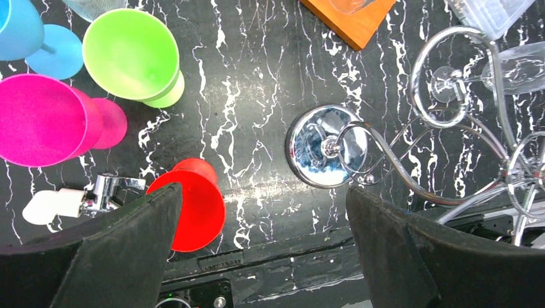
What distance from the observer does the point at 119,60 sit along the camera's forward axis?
267 mm

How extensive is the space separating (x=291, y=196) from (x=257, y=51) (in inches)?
9.71

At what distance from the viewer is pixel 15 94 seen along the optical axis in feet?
0.827

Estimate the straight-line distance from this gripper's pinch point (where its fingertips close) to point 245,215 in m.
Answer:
0.329

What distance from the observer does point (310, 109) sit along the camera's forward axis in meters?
0.463

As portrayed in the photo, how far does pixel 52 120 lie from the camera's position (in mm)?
296

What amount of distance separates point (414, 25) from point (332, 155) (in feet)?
0.956

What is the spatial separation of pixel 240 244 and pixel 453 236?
422 millimetres

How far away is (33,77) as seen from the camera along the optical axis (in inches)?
9.56

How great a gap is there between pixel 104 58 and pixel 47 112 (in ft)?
0.315

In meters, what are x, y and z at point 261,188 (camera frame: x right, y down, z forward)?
(-0.011, 0.054, 0.469)

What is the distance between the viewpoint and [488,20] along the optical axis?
0.498 metres

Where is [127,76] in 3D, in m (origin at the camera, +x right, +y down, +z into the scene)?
(-0.137, -0.079, 0.271)

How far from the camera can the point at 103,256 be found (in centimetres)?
7.9

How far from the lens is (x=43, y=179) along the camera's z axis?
395mm

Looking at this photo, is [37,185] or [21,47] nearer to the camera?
[21,47]

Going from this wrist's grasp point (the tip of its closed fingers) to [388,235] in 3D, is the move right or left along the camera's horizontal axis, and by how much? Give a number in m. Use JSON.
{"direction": "right", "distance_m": 0.046}

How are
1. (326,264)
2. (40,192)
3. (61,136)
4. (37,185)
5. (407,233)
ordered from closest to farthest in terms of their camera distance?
(407,233) → (61,136) → (40,192) → (37,185) → (326,264)

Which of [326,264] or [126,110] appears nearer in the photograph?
[126,110]

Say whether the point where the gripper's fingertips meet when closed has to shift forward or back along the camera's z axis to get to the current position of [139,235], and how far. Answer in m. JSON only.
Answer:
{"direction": "back", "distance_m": 0.049}

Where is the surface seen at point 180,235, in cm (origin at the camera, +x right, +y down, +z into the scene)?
(-9.0, 8.2, 28.8)

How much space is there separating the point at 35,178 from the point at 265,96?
35.9 cm

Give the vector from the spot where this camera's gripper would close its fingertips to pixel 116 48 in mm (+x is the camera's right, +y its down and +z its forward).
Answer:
(-142, -121, 114)

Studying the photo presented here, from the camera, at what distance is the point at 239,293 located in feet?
1.569

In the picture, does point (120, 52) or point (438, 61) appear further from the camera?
point (438, 61)

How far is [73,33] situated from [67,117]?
159 mm

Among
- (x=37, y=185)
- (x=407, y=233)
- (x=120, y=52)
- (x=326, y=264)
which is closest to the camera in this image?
(x=407, y=233)
